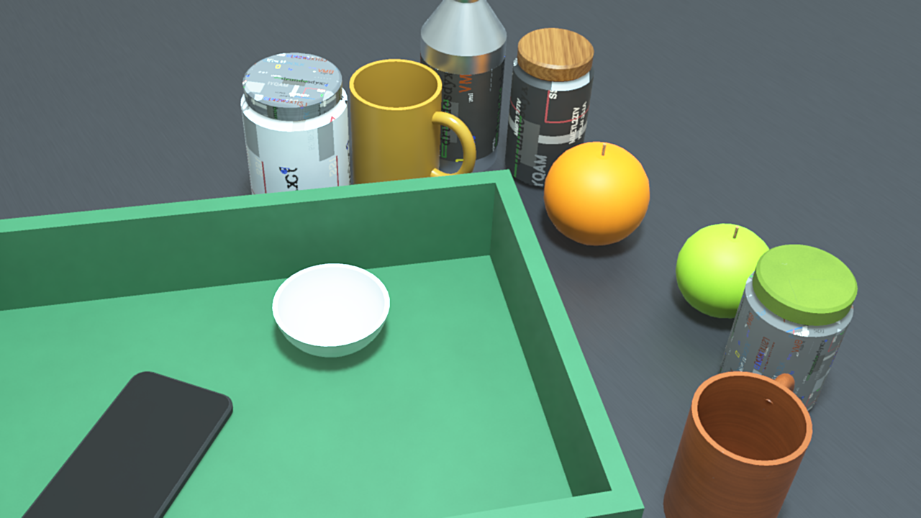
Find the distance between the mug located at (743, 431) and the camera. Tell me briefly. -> The range from the camera to the mug located at (743, 431) is 63 centimetres.
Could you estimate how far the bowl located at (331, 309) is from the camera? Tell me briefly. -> The range from the camera to the bowl located at (331, 309) is 75 centimetres.
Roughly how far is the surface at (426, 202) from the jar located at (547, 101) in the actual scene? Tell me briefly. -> The estimated distance from the jar located at (547, 101) to the surface at (426, 202) is 14 centimetres.
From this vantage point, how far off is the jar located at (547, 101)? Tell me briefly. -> The jar located at (547, 101) lies at roughly 81 centimetres from the camera.
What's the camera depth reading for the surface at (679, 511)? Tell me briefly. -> From the lens, the surface at (679, 511) is about 62 centimetres away.
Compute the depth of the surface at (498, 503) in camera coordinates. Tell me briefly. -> The z-distance from the camera to the surface at (498, 503) is 64 centimetres.
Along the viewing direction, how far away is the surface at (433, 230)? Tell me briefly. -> The depth of the surface at (433, 230) is 77 centimetres.
